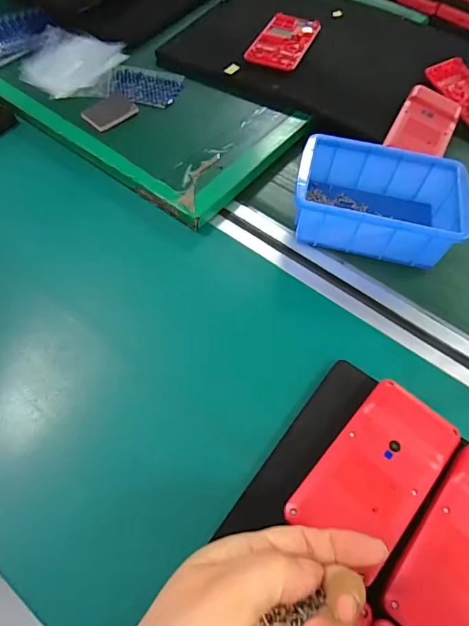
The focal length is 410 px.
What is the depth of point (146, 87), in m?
0.469
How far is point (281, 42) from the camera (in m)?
0.498
